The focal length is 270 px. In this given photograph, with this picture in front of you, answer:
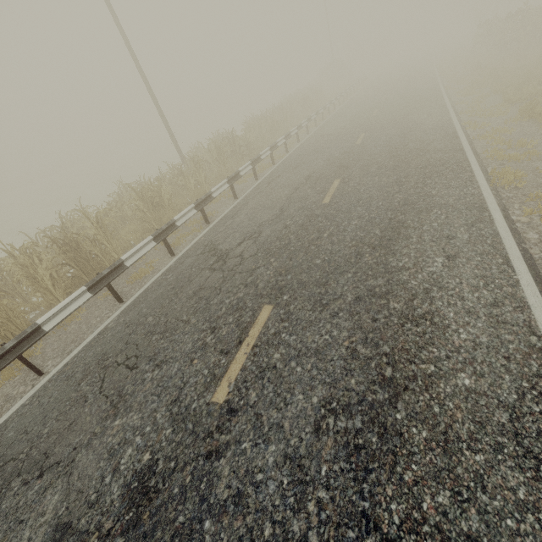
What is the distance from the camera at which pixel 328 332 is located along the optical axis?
153 inches

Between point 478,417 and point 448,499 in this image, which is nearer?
point 448,499

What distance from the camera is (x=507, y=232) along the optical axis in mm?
4785

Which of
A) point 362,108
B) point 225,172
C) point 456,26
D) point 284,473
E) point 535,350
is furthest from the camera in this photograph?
point 456,26

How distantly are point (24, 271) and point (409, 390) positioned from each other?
8542mm

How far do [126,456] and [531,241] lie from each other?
6.87 meters

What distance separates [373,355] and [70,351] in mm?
5853

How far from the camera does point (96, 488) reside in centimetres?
300

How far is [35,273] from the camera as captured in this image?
6.36 metres

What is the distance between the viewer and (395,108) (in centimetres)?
1566

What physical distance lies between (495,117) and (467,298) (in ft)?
36.3

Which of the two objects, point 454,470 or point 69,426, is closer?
point 454,470

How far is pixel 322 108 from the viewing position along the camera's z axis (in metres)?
19.6

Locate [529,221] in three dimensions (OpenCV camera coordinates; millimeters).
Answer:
(4837, -926, 5066)

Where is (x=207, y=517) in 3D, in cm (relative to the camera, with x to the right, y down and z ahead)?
(-59, 229, 251)

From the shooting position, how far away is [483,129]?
9836mm

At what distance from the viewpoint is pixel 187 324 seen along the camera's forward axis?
4.87m

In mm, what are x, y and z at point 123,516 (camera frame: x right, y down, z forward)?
(-1474, 2445, 2703)

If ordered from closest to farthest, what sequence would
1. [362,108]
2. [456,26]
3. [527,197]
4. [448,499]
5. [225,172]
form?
[448,499], [527,197], [225,172], [362,108], [456,26]

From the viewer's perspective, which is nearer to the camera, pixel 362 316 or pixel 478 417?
pixel 478 417

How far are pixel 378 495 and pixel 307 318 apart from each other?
2.26m
